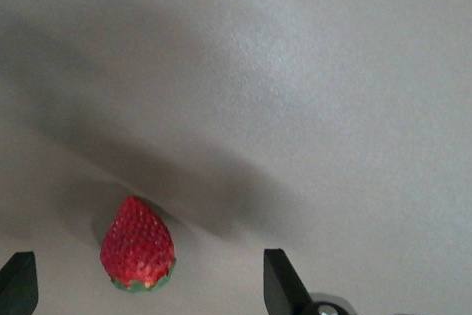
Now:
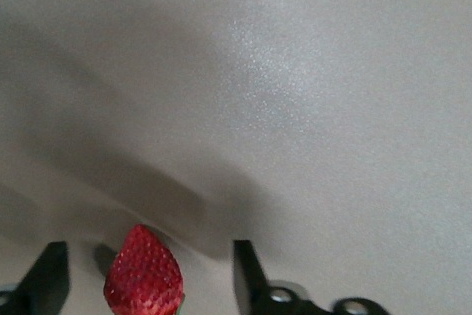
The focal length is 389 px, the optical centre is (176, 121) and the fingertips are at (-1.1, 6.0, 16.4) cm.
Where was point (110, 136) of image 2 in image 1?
[107, 118]
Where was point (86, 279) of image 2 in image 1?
[85, 249]
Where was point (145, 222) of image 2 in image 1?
[139, 194]
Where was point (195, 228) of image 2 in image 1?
[191, 205]
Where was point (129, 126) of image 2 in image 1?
[126, 110]
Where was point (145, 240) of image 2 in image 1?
[137, 209]
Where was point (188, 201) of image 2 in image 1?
[186, 182]
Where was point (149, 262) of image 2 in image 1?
[141, 228]
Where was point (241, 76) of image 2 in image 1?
[236, 68]
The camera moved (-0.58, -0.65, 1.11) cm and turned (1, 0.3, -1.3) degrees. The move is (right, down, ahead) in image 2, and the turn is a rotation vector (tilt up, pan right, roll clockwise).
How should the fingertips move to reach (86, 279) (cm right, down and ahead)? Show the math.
Match in image 1: (85, 249)
Lens distortion: small
Without the rotation = (85, 249) rotated by (-1, -0.3, 1.3) degrees = (79, 255)
Disparity in y = 255 - 279 = -24 px
Pixels from centre = 255 - 121 = 134 px
Depth = (focal length * move down - pixels from centre * move ahead) / disparity = (389 * (-0.65) - 134 * 1.11) / (-24) = (-252.85 - 148.74) / (-24) = -401.59 / (-24) = 16.7 cm
Right of the camera = (x - centre x) * depth / focal length = (86 - 176) * 16.7 / 389 = -3.9 cm
Down from the camera = (y - centre y) * depth / focal length = (279 - 121) * 16.7 / 389 = 6.8 cm
Offset = (right, down, depth) - fingertips = (-3.9, 6.8, 16.7) - (-1.1, 6.0, 16.4) = (-2.8, 0.8, 0.3) cm
Between the fingers? maybe
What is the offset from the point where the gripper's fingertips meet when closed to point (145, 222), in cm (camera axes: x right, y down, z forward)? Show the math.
Match in image 1: (139, 194)
Lens distortion: small
Without the rotation = (139, 194) rotated by (-1, -0.3, 1.3) degrees = (135, 200)
Disparity in y = 200 - 222 = -22 px
Pixels from centre = 200 - 121 = 79 px
Depth = (focal length * move down - pixels from centre * move ahead) / disparity = (389 * (-0.65) - 79 * 1.11) / (-22) = (-252.85 - 87.69) / (-22) = -340.54 / (-22) = 15.5 cm
Right of the camera = (x - centre x) * depth / focal length = (145 - 176) * 15.5 / 389 = -1.2 cm
Down from the camera = (y - centre y) * depth / focal length = (222 - 121) * 15.5 / 389 = 4.0 cm
Offset = (right, down, depth) - fingertips = (-1.2, 4.0, 15.5) - (-1.1, 6.0, 16.4) = (-0.1, -2.0, -0.9) cm
Between the fingers? no
